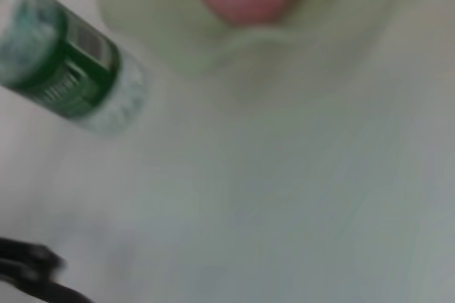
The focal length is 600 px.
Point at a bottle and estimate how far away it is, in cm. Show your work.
Pixel: (64, 64)
Opposite edges: (37, 104), (80, 18)
Apparent size = sqrt((80 - 37)**2 + (104 - 18)**2) = 96 px
True size ~ 5.6 cm
Depth = focal length * true size / apparent size = 600 * 5.6 / 96 = 35.0 cm
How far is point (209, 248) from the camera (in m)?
0.357
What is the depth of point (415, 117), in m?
0.328
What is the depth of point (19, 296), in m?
0.406
